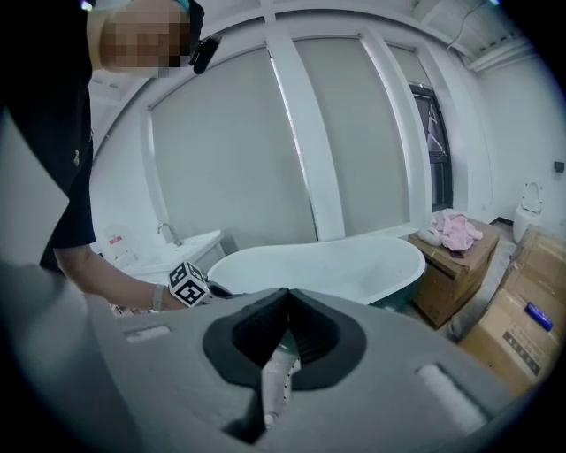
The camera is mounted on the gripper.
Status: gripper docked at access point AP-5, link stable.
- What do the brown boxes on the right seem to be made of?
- Cardboard
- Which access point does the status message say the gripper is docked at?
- AP-5
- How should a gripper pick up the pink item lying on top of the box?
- Pinch a raised fold of the fabric gently and lift it straight up.
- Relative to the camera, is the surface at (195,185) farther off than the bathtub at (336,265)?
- yes
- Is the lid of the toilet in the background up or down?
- Up
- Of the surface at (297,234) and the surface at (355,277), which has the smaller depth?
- the surface at (355,277)
